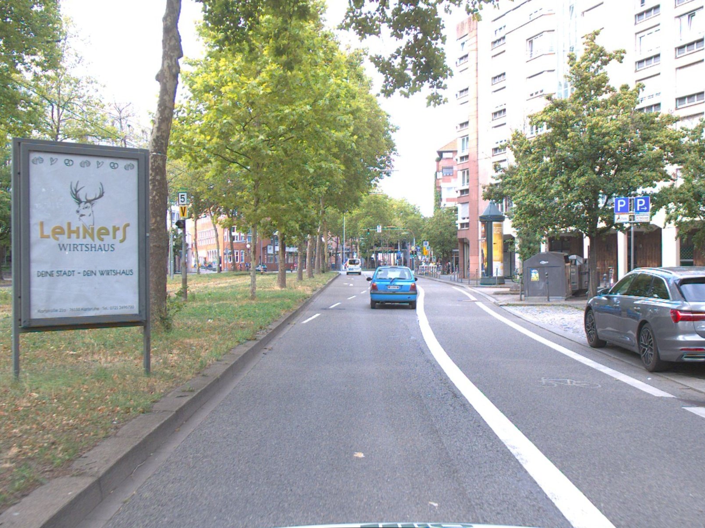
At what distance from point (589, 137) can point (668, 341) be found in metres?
15.9

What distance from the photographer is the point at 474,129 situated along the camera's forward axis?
5851 cm

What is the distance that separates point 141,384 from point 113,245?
1.54m

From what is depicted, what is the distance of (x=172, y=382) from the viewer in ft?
26.5

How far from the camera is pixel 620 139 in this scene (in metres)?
23.8

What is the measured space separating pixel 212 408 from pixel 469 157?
53.9 m

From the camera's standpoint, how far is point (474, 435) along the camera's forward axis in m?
6.30

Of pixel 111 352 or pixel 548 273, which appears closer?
pixel 111 352

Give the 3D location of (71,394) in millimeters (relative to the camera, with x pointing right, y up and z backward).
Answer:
(-2765, -1224, -7120)

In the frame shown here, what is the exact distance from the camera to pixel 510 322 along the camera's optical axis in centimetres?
1858

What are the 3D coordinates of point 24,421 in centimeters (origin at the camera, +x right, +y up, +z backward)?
(-269, -123, -594)

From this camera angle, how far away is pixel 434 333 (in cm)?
1541

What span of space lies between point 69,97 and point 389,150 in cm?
2436

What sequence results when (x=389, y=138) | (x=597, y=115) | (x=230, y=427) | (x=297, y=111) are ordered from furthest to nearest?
(x=389, y=138) → (x=597, y=115) → (x=297, y=111) → (x=230, y=427)

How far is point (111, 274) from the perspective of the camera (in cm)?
813

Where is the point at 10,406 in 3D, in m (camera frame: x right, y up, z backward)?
(-3.12, -1.24, -6.62)

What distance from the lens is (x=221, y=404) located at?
25.6ft

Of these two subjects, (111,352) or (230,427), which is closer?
(230,427)

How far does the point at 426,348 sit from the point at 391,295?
33.8 feet

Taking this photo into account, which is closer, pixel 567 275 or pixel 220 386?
pixel 220 386

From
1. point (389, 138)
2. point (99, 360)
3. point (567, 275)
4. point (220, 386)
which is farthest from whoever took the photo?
point (389, 138)

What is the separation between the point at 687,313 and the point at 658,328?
83 cm

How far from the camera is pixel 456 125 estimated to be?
202ft
